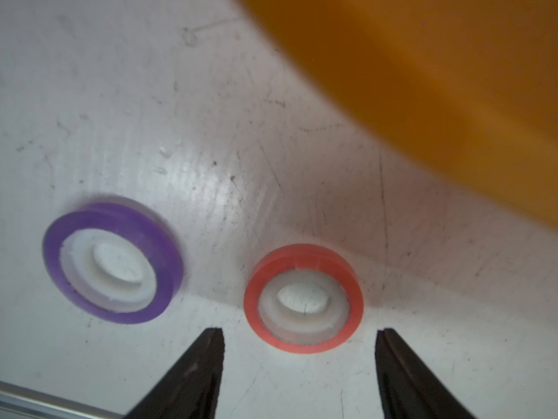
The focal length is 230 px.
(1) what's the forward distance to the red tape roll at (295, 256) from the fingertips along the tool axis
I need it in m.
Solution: about 0.015 m
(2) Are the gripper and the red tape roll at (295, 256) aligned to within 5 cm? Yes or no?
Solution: yes
